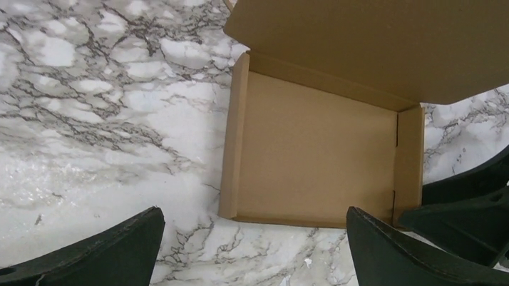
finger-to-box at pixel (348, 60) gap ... 16 centimeters
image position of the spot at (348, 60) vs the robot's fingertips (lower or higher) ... higher
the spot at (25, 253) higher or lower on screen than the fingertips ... lower
